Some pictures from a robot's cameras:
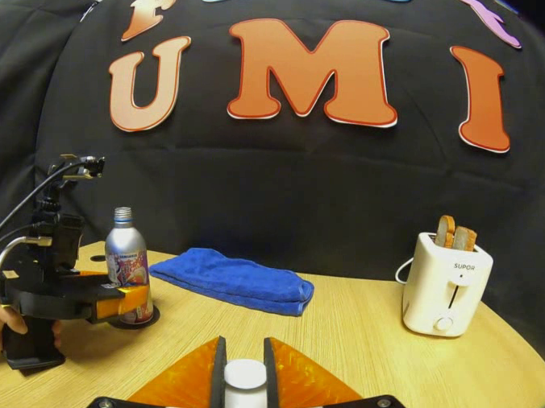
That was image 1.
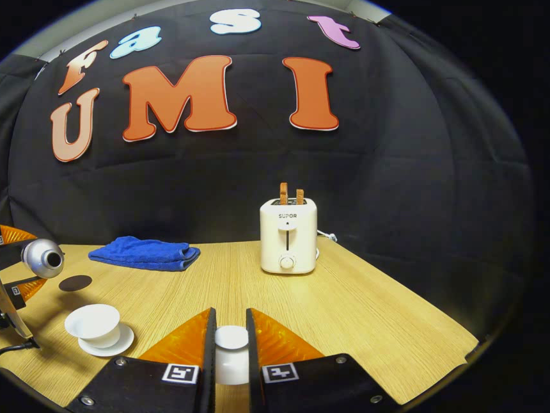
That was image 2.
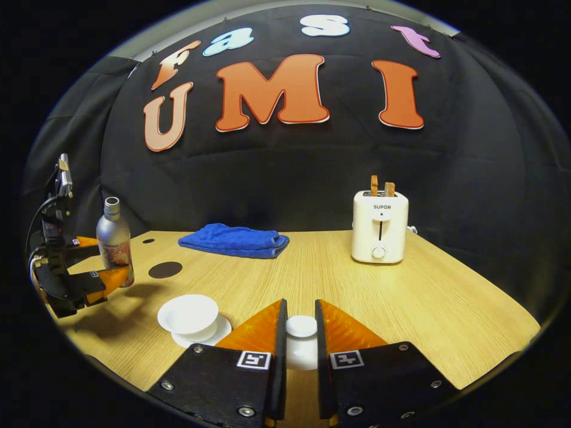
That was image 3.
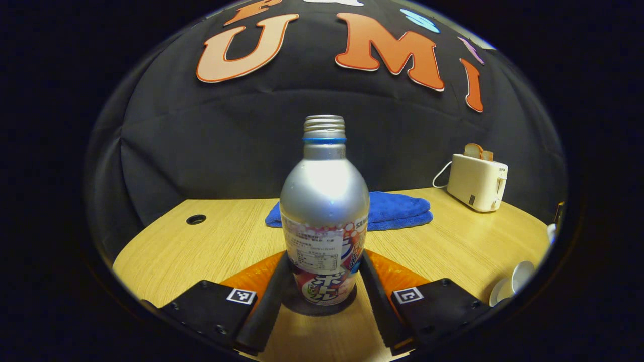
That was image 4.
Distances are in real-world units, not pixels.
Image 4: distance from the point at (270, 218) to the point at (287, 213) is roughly 21 centimetres
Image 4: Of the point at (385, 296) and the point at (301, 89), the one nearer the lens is the point at (385, 296).
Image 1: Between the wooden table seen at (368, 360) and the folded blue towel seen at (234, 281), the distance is 31 centimetres.
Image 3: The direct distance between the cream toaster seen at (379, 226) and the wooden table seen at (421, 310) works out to 20 centimetres.
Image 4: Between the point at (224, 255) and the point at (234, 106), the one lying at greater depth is the point at (234, 106).
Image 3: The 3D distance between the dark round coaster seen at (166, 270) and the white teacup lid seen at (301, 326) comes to 43 centimetres.
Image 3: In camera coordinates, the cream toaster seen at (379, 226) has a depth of 34 centimetres.
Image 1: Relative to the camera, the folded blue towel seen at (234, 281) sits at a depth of 48 centimetres.
